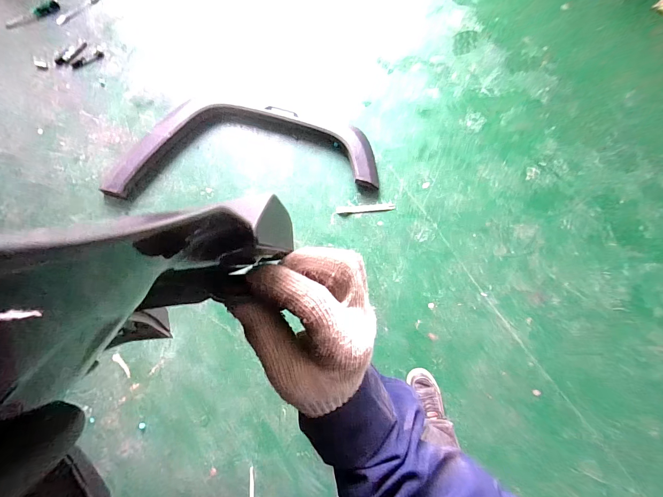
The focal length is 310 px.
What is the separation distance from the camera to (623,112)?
1.199 meters

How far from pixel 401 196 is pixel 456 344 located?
598 millimetres

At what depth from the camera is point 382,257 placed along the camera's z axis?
1.200 m

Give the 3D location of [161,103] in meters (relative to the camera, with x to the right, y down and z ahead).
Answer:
(-0.735, -0.626, 1.325)

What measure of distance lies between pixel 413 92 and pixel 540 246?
31.35 inches

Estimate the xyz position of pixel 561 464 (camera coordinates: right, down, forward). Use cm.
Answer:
(77.0, 72.3, 102.4)

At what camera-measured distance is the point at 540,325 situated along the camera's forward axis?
113.0 cm

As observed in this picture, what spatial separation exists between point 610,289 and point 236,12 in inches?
75.35

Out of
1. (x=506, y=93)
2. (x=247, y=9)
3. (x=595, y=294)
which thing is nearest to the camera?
(x=595, y=294)

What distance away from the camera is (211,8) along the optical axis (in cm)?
139.3

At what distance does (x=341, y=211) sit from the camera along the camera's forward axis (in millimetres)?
1224

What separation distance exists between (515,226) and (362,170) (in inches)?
24.63

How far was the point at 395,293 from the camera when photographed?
1177mm

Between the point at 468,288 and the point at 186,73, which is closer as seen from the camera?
the point at 468,288

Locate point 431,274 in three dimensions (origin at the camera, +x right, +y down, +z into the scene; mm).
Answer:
(381, 99, 1171)

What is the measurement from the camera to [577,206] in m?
1.170

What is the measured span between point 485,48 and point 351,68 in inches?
21.68

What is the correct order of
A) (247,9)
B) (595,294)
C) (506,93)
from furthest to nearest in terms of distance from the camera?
(247,9), (506,93), (595,294)

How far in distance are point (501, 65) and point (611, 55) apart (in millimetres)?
415

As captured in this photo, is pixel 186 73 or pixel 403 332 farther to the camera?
pixel 186 73

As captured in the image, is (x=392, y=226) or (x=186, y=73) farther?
(x=186, y=73)

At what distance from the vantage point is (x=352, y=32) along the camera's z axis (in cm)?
138.8

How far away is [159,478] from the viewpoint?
3.498ft
